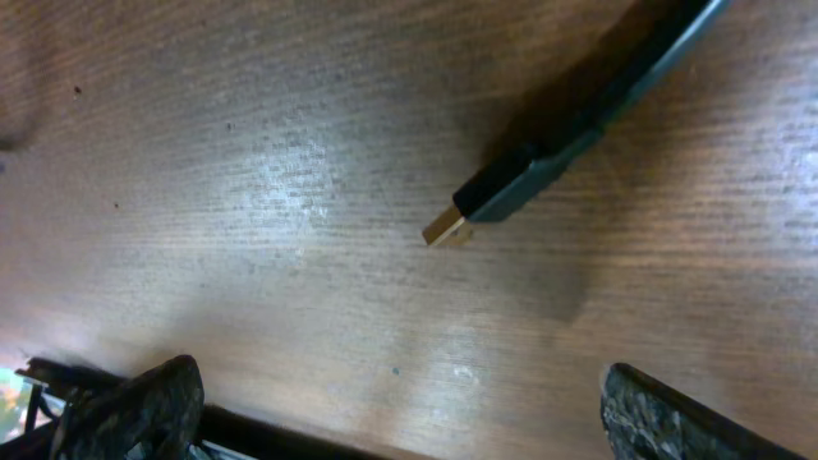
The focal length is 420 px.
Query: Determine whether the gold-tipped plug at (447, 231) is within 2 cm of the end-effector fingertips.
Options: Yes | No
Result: No
